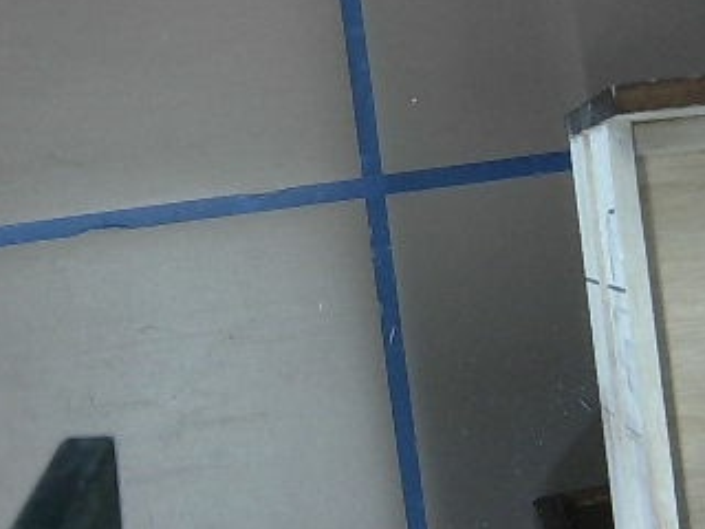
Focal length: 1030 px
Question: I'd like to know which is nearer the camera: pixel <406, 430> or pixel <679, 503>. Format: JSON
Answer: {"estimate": "pixel <679, 503>"}

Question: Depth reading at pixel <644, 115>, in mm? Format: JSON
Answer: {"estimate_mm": 324}

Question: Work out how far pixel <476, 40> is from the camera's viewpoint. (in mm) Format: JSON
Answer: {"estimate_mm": 484}

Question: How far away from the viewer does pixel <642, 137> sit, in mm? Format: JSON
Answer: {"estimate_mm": 369}

